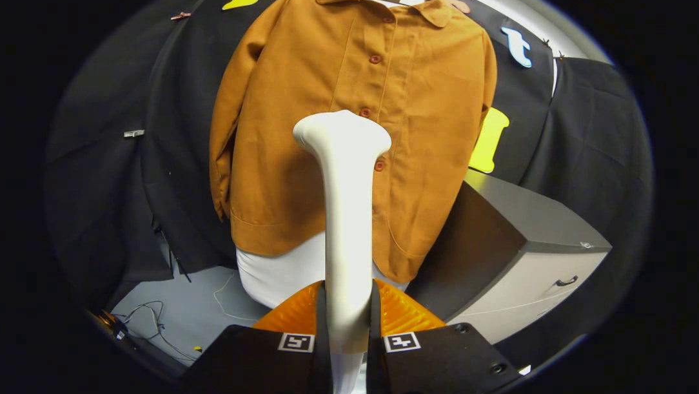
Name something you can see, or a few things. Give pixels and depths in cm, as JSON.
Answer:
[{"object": "orange jacket", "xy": [291, 93], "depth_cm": 25.5}]

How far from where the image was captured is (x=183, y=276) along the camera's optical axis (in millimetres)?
1085

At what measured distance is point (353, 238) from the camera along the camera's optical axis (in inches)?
4.80

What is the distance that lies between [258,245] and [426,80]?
404 millimetres

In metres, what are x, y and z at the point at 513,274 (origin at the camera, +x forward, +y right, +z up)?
(0.174, 0.190, -0.104)

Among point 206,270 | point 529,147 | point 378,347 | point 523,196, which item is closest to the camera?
point 378,347

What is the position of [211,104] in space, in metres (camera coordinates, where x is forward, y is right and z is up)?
(0.570, -0.498, 0.378)

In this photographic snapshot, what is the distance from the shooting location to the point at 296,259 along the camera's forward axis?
0.34 metres

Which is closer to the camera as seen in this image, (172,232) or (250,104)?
(250,104)

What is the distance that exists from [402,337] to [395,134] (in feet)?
0.90

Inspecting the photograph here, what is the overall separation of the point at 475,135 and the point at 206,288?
1671 millimetres

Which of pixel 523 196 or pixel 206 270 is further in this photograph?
pixel 206 270

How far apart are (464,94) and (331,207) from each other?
0.29 meters

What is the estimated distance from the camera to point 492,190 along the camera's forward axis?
28.4cm

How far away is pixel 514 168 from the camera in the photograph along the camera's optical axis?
2.451 ft

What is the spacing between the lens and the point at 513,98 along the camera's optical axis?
0.59 m

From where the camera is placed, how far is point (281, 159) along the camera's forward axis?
288 millimetres

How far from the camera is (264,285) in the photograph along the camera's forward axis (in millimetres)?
372
